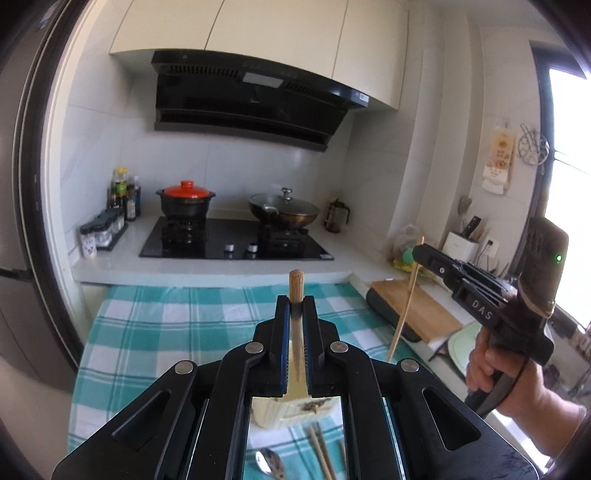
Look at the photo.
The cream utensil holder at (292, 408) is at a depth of 289 millimeters.
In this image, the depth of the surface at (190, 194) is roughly 783 millimeters.
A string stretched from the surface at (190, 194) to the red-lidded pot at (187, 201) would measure 33 millimeters.
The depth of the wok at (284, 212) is 867 millimeters.
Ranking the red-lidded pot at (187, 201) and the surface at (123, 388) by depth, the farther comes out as the red-lidded pot at (187, 201).
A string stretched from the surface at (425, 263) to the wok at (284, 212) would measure 706 millimeters.
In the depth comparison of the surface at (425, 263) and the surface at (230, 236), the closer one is the surface at (425, 263).
